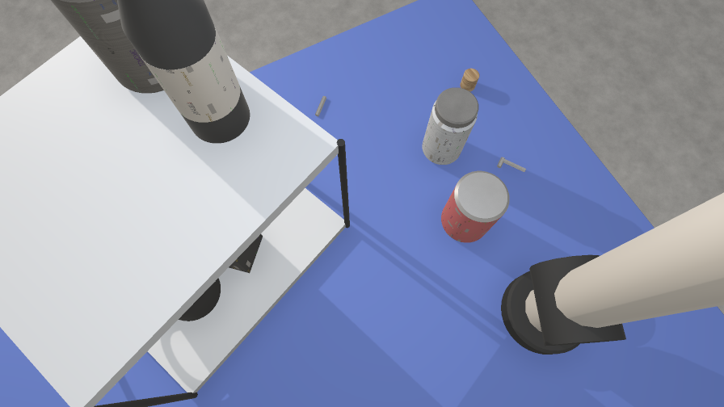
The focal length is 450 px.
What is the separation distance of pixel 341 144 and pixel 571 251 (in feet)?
1.440

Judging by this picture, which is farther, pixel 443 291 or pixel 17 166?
pixel 443 291

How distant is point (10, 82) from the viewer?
1604 mm

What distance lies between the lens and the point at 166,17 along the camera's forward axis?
29.4 cm

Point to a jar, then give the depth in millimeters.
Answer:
(449,125), 616 millimeters

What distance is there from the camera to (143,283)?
0.389 m

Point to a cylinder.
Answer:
[469, 79]

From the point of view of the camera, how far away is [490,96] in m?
0.777

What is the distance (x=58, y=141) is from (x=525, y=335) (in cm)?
59.5

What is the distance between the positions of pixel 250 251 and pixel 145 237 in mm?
231

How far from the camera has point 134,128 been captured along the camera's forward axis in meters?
0.442

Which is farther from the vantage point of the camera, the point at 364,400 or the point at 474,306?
the point at 474,306

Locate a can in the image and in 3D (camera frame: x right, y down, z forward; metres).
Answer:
(474, 206), at (0.149, 0.004, 0.589)

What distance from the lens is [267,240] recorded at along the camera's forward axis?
26.24 inches

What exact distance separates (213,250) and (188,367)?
0.291 meters

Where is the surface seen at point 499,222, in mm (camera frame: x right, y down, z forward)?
(215, 30, 697)

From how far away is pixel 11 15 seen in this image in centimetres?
170.9

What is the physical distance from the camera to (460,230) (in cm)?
63.8

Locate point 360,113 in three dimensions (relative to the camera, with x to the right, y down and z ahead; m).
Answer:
(-0.002, -0.154, 0.763)

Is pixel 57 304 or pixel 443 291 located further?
pixel 443 291
